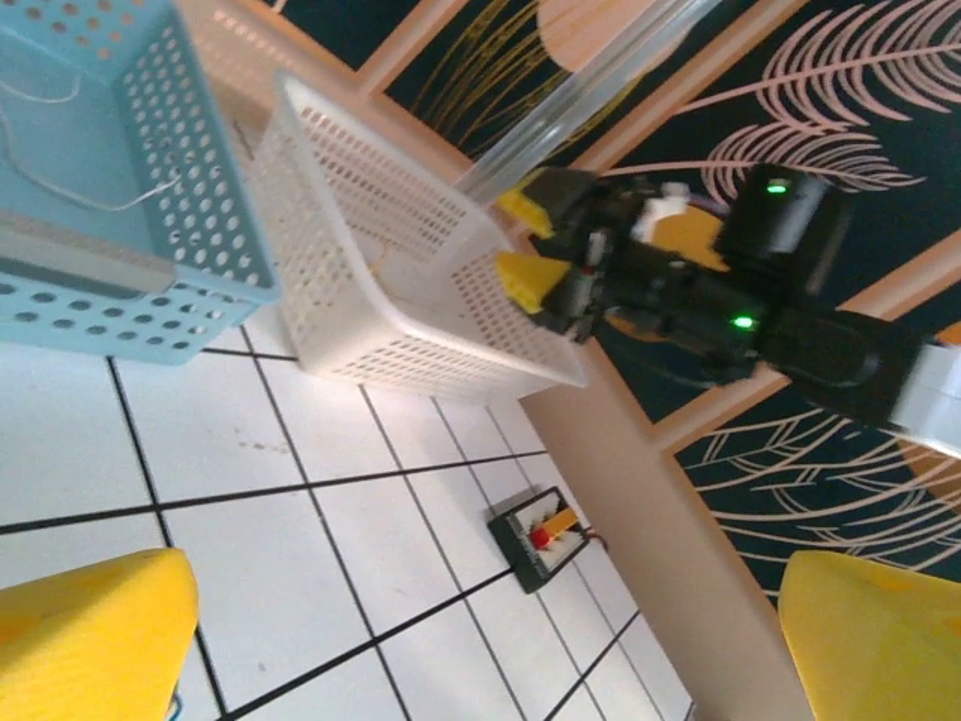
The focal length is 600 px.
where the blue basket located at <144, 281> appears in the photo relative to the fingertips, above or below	above
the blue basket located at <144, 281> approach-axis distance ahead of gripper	0.175 m
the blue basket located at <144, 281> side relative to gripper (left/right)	left
